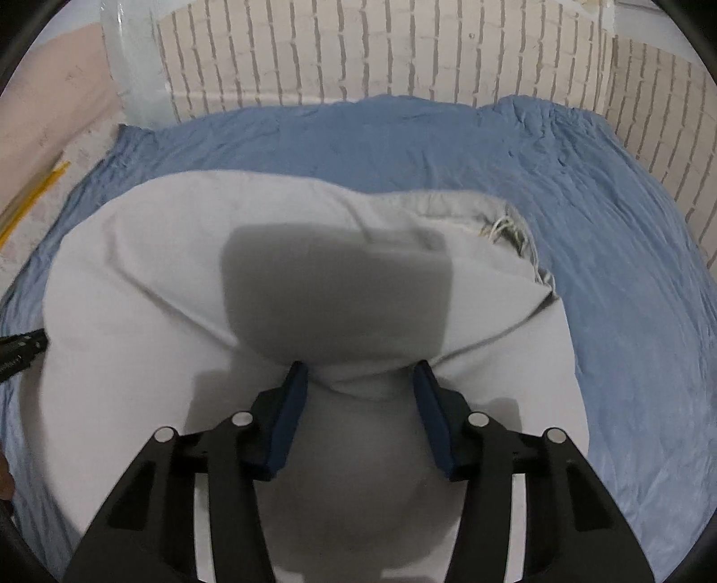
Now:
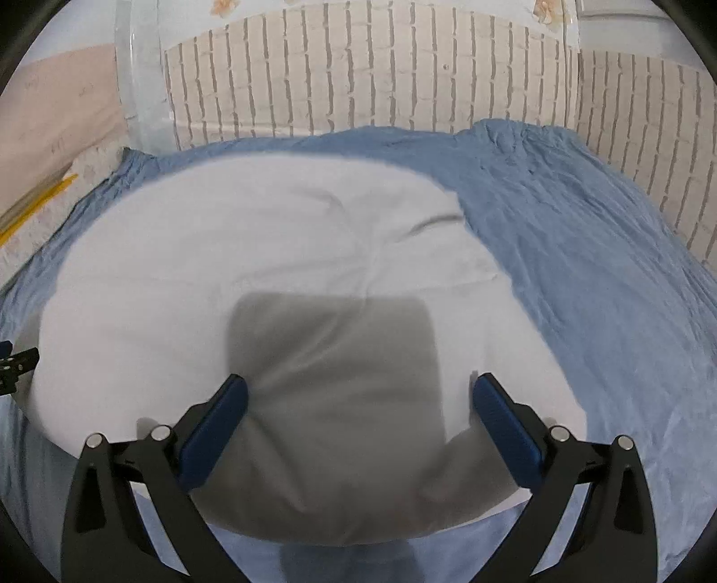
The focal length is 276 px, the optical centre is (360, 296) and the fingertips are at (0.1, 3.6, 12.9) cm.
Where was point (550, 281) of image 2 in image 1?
[578, 312]
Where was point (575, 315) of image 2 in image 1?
[596, 357]
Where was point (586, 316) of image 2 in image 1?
[605, 357]
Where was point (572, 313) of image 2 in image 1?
[593, 354]
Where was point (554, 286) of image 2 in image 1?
[581, 320]
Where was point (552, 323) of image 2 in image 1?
[575, 368]
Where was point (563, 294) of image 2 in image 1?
[588, 329]
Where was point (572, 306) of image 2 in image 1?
[595, 345]
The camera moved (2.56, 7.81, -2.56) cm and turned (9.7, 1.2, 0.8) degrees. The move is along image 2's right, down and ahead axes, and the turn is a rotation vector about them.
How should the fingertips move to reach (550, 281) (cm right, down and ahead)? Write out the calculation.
Match in image 1: (578, 312)
Lens distortion: too large to triangulate
Estimated depth ≈ 26.5 cm
Right of the camera ≈ 22.2 cm
Down from the camera ≈ -1.7 cm
Offset = (right, down, depth) − fingertips = (22.2, -1.7, 26.5) − (0.1, 3.6, 12.9) = (22.1, -5.3, 13.6) cm
Would the fingertips close on that exact spot? no
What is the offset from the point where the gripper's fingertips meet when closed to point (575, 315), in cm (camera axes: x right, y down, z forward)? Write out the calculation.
Match in image 1: (596, 357)
Lens distortion: too large to triangulate
Estimated depth ≈ 22.4 cm
Right of the camera ≈ 22.6 cm
Down from the camera ≈ 2.1 cm
Offset = (right, down, depth) − fingertips = (22.6, 2.1, 22.4) − (0.1, 3.6, 12.9) = (22.5, -1.5, 9.5) cm
Would the fingertips close on that exact spot? no
